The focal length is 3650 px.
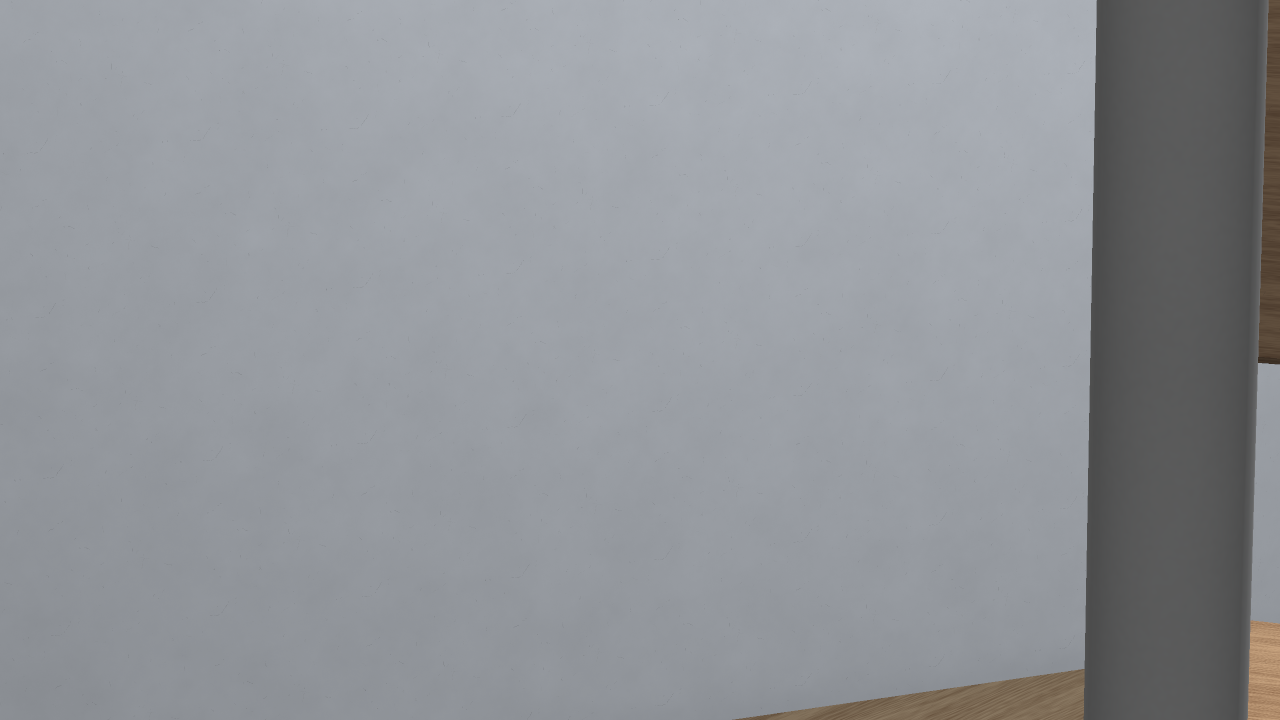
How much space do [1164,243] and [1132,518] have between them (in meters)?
0.024

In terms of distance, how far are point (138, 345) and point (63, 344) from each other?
2.61 inches

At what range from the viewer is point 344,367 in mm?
3247

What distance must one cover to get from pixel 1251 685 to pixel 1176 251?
184.9 cm

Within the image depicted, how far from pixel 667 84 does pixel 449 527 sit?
0.448 m

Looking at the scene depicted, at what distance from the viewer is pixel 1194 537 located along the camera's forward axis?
0.304 meters

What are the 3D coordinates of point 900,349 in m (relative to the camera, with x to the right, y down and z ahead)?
(0.247, -0.010, 3.456)

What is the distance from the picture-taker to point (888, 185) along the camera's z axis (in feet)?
11.204

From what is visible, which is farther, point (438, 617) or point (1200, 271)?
point (438, 617)

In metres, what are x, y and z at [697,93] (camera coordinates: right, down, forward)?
(0.052, -0.243, 3.321)

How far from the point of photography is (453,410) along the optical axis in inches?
129.74

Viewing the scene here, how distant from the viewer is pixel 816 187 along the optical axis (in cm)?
338.7

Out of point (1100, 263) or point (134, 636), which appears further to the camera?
point (134, 636)

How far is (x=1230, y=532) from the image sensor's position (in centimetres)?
30.5

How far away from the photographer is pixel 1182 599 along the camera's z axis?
0.305 metres

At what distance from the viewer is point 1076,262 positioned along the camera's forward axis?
11.514 ft

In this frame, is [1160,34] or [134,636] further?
[134,636]

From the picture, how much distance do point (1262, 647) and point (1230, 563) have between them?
1.907 meters

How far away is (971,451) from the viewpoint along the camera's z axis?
3509mm

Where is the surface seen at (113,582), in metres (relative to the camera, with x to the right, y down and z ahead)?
(-0.463, 0.196, 3.207)

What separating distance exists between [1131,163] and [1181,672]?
0.043 m
